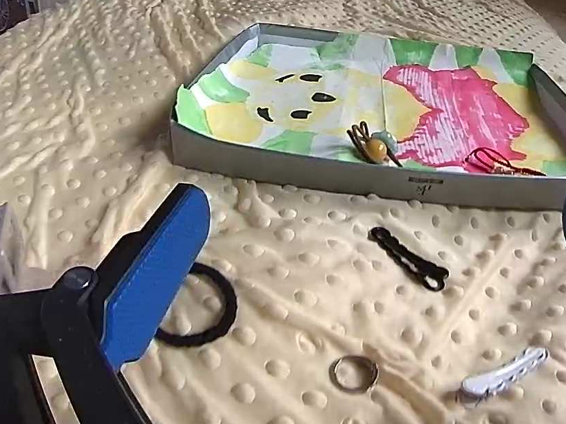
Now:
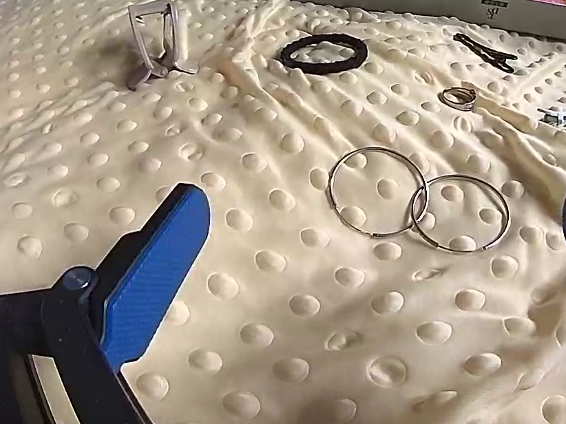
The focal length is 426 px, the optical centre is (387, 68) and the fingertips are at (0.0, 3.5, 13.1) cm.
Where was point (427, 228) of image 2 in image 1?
out of view
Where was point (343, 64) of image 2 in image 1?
[203, 334]
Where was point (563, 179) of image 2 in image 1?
out of view
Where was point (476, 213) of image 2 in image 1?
out of view
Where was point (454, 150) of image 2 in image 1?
out of view
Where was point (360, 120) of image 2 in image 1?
out of view
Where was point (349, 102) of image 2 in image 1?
[205, 410]
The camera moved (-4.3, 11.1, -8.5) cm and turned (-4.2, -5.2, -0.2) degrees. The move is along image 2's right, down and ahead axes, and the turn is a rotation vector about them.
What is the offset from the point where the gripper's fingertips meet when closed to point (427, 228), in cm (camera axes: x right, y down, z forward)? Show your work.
Same point in image 1: out of view, so can't triangulate
Estimated depth ≈ 17.1 cm
Right of the camera ≈ 1.7 cm
Down from the camera ≈ 6.8 cm
From the fingertips = (right, down, depth) − fingertips = (1.7, 6.8, 17.1) − (0.0, 3.5, 13.1) = (1.7, 3.3, 4.0) cm
Would closing now pinch that exact spot? no
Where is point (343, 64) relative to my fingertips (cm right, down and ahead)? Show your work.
Same point in image 1: (203, 334)
Lens distortion: too large to triangulate
Estimated depth ≈ 24.9 cm
Right of the camera = (x − centre x) × depth / focal length = (343 − 387) × 24.9 / 426 = -2.6 cm
Down from the camera = (y − centre y) × depth / focal length = (64 − 68) × 24.9 / 426 = -0.2 cm
From the fingertips = (right, down, depth) − fingertips = (-2.6, -0.2, 24.9) − (0.0, 3.5, 13.1) = (-2.6, -3.7, 11.8) cm
Would closing now pinch that exact spot? no
